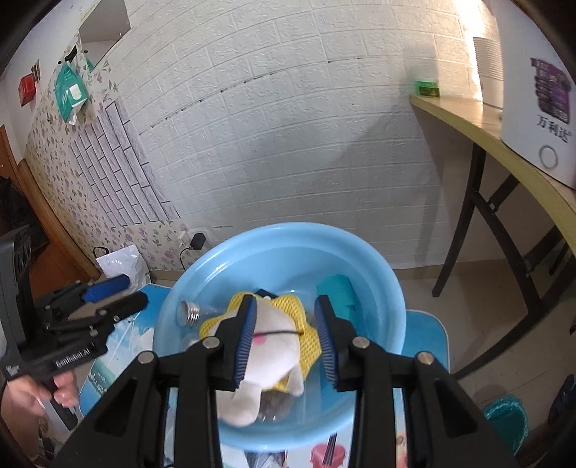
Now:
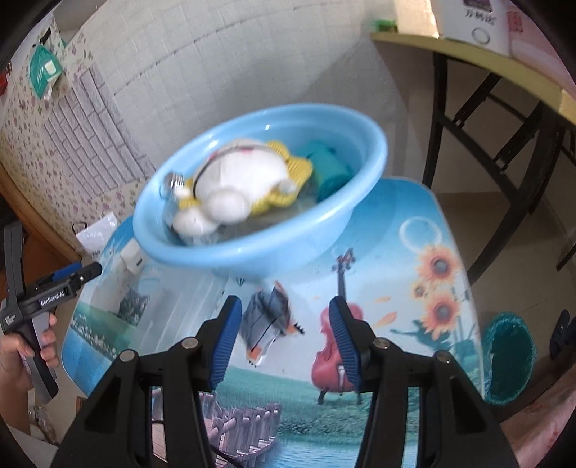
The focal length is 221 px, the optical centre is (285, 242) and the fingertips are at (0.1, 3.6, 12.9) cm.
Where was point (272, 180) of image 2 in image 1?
[282, 372]
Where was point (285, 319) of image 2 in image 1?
[281, 461]
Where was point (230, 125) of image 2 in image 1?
[249, 237]
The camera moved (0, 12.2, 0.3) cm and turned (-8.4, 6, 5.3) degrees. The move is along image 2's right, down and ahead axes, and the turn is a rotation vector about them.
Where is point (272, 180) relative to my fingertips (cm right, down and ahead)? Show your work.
Same point in image 1: (282, 372)
Lens distortion: too large to triangulate
Depth: about 15.5 cm
Right of the camera: about -1.0 cm
Down from the camera: about -4.5 cm
From the fingertips = (right, down, depth) - fingertips = (-1.0, -4.5, 15.5) - (0.1, 3.6, 12.9) = (-1.1, -8.1, 2.6) cm
Would the fingertips close on that exact spot? no
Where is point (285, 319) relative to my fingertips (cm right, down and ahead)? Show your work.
Same point in image 1: (281, 461)
Lens distortion: too large to triangulate
Depth: about 15.0 cm
Right of the camera: about 0.0 cm
Down from the camera: about 5.4 cm
From the fingertips = (right, down, depth) - fingertips = (0.0, 5.4, 15.0) - (0.1, 3.6, 12.9) = (-0.1, 1.8, 2.1) cm
Would the fingertips close on that exact spot? no
